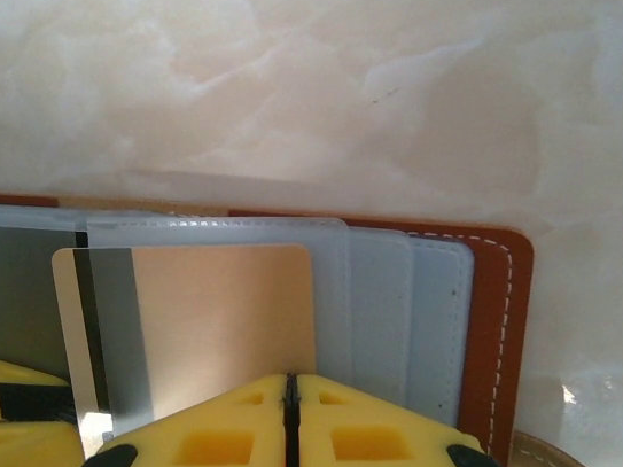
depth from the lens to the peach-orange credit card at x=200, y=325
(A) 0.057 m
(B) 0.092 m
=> B
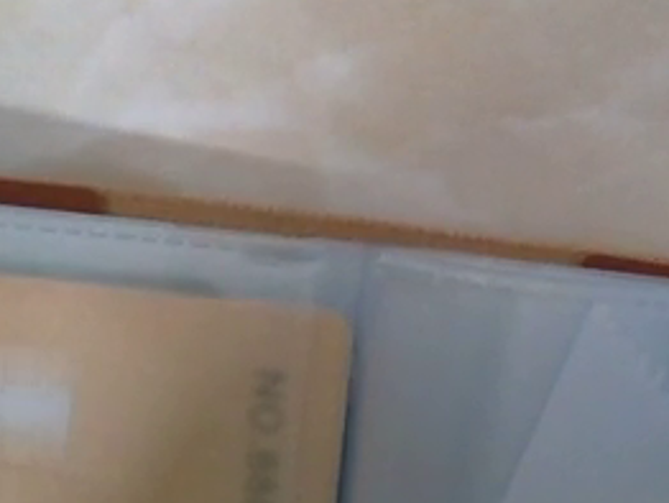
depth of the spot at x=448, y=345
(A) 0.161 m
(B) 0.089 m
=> B
